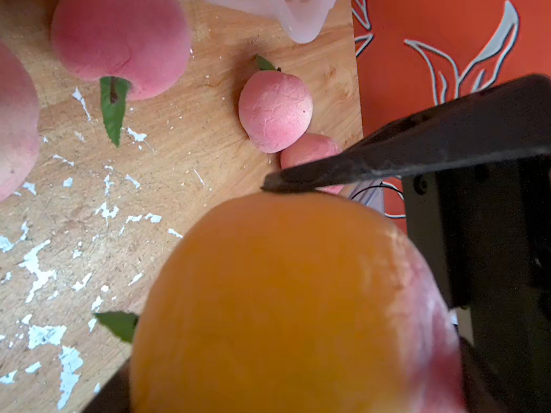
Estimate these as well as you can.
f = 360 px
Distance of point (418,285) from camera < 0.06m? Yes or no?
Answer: no
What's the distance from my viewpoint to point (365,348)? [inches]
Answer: 2.6in
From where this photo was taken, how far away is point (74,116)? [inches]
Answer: 9.3in
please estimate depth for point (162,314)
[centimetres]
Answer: 7.8cm
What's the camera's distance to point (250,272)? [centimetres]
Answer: 7.3cm
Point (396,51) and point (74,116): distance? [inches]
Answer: 23.0in
